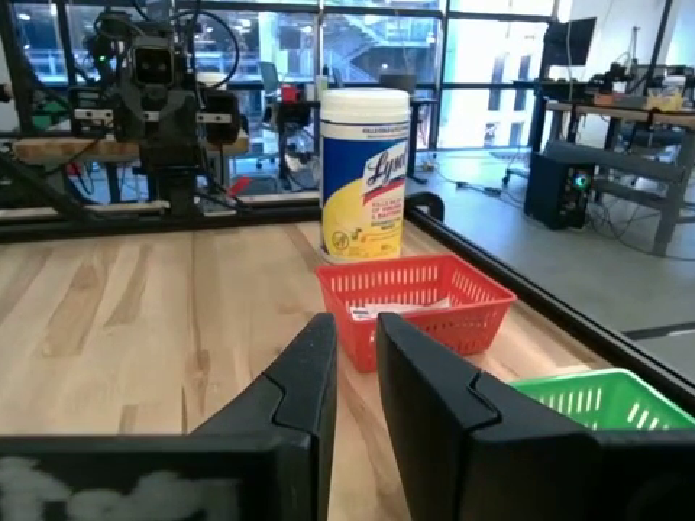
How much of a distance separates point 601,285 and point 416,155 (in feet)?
9.54

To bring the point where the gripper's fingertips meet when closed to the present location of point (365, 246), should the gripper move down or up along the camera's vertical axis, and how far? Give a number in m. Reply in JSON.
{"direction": "up", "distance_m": 0.035}

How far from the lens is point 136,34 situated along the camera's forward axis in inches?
22.03

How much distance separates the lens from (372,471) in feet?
0.98

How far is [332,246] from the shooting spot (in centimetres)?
59.8

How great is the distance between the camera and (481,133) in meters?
5.02

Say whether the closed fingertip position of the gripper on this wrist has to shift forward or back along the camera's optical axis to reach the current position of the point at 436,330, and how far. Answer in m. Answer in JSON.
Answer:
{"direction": "forward", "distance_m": 0.284}

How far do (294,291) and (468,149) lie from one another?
16.119 ft

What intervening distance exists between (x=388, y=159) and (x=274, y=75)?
418.4 cm

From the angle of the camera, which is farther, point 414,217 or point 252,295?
point 414,217

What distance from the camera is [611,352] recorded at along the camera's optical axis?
16.66 inches

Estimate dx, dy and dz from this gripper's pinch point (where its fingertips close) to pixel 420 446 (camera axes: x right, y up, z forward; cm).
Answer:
(0.8, -1.4, -2.6)

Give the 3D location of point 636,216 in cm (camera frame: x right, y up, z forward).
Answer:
(216.0, 33.2, 363.6)

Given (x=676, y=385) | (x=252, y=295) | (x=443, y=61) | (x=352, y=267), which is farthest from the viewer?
(x=443, y=61)

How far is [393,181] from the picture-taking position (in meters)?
0.57

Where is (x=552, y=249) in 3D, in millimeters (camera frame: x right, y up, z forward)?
(1296, 70, 3064)

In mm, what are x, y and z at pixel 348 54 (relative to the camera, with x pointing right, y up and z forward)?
(2, 1944, 4441)

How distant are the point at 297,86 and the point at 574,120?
2387 mm

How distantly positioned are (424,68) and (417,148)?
78.2 cm

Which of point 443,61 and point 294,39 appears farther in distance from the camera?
point 443,61

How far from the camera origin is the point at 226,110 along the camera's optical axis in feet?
1.98

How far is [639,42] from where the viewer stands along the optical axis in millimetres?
3943

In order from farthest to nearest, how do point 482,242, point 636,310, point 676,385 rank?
point 482,242
point 636,310
point 676,385

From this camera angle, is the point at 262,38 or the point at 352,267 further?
the point at 262,38

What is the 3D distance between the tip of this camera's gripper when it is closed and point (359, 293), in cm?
36.4

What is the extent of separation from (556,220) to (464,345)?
3.36 metres

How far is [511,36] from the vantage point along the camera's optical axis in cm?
470.4
